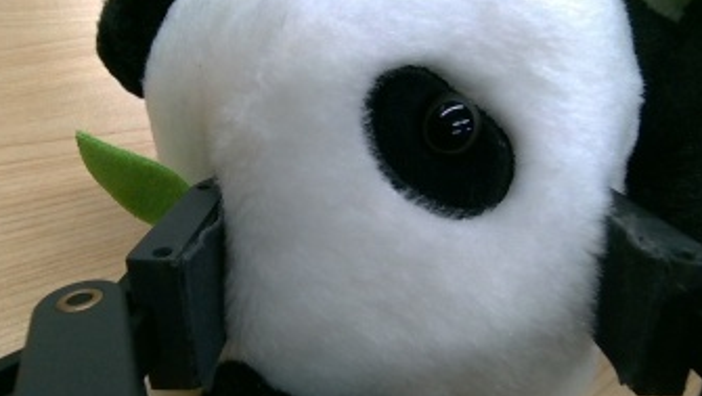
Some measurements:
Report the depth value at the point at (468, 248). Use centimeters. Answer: 7.9 centimeters.
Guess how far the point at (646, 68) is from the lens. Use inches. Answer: 3.6 inches.
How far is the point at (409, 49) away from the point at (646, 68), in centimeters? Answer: 5.2 centimeters.
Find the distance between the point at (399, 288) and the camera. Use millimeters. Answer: 78 millimeters.
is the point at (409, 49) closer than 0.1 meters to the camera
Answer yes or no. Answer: Yes.
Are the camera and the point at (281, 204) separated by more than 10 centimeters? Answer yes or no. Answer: No.
